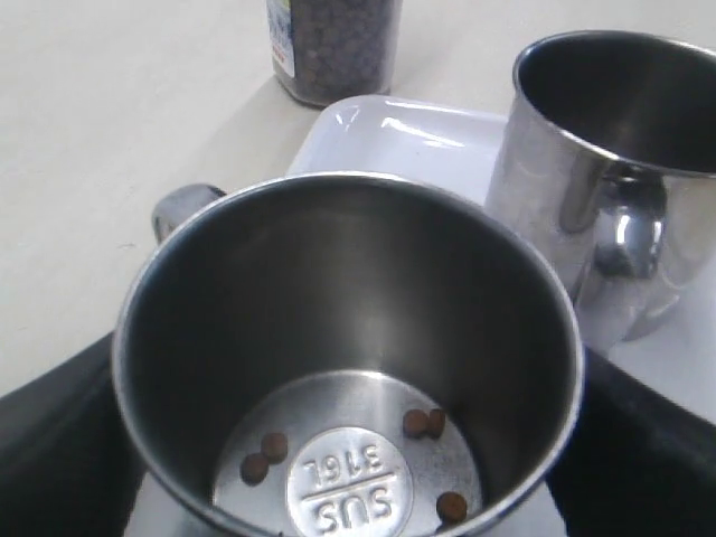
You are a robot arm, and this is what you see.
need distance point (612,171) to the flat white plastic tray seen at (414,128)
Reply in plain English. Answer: Just about 0.149 metres.
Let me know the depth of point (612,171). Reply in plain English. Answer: Point (612,171) sits about 0.145 metres away.
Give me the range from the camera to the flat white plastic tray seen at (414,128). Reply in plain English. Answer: 0.283 metres.
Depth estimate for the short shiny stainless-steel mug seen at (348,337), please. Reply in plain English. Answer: The camera is 0.107 metres from the short shiny stainless-steel mug seen at (348,337).
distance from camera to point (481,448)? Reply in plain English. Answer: 0.114 metres from the camera.
